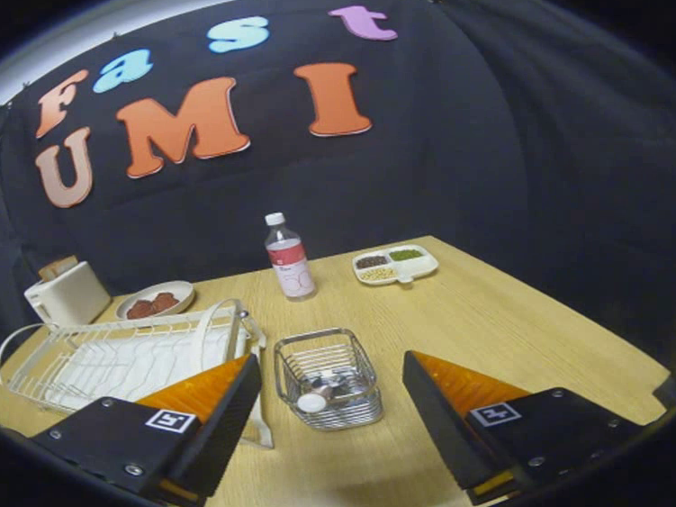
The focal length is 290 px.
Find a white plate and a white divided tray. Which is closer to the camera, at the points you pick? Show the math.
White plate: at (181, 289), depth ≈ 63.8 cm
White divided tray: at (397, 271), depth ≈ 51.6 cm
Depths: 51.6 < 63.8
Answer: white divided tray
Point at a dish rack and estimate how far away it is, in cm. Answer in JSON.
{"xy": [117, 359], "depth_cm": 38.2}
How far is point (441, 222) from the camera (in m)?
0.723
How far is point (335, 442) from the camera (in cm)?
22.4
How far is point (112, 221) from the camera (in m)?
0.671
